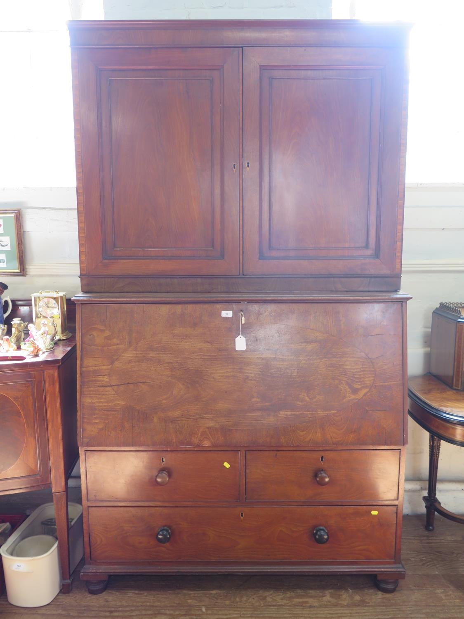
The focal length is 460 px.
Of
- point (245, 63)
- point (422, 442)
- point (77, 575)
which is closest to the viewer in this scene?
point (245, 63)

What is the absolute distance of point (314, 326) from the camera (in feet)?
6.08

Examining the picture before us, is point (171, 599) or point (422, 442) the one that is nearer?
point (171, 599)

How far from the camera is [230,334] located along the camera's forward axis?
1.85 meters

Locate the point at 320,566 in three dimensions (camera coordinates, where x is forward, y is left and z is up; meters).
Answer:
(1.97, -0.38, -1.10)

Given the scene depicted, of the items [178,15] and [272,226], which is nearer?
[272,226]

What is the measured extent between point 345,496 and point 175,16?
94.3 inches

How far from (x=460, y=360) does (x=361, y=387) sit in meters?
0.66

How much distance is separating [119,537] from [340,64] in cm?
211

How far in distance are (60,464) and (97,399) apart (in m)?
0.33

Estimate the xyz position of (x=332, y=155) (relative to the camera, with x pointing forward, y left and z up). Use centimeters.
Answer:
(180, -39, 60)

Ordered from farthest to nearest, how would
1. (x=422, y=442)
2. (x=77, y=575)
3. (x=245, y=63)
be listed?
(x=422, y=442)
(x=77, y=575)
(x=245, y=63)

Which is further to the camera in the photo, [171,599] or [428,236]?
[428,236]

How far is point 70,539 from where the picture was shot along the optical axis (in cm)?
210

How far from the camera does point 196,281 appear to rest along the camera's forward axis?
188 cm

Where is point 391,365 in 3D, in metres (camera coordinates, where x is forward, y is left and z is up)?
(1.87, -0.65, -0.23)

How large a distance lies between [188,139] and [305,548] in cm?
176

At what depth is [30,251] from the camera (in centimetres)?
250

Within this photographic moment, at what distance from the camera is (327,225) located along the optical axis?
1.84 meters

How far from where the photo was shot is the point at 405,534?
94.3 inches

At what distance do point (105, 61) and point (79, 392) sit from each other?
1291 mm

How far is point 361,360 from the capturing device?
73.4 inches

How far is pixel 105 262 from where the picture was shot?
1852 millimetres
